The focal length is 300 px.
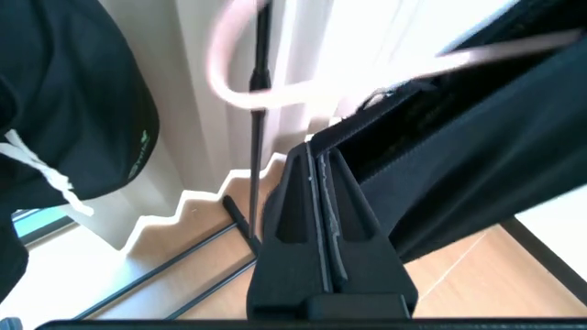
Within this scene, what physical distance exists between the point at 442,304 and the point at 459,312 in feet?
0.23

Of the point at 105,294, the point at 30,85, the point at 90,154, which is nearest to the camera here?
the point at 30,85

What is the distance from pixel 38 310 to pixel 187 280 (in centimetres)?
47.2

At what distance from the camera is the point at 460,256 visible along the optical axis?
125.0 cm

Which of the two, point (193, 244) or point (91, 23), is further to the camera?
point (193, 244)

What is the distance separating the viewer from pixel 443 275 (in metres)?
1.20

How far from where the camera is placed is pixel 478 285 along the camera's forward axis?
1.19 metres

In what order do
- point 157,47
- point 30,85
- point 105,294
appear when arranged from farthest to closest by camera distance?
point 105,294 > point 157,47 > point 30,85

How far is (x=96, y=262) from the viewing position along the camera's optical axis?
1060mm

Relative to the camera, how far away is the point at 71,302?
3.222ft

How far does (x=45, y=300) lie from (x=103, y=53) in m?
1.01

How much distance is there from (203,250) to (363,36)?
3.032ft

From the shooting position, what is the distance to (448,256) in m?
1.24

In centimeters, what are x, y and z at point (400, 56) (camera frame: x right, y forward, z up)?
(37.4, 100.4, 37.0)

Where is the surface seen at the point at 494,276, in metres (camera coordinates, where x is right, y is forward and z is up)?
(0.849, 1.215, -0.464)

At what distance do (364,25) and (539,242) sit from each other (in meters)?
1.18

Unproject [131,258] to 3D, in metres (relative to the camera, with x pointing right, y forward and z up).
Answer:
(-0.583, 1.078, -0.342)

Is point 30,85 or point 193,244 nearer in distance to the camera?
point 30,85

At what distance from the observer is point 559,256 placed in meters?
1.19

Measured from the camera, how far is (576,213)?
1.07m

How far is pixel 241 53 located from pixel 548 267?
1.49 metres

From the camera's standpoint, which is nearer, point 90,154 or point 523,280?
point 90,154

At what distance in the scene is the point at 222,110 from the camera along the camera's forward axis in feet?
2.66
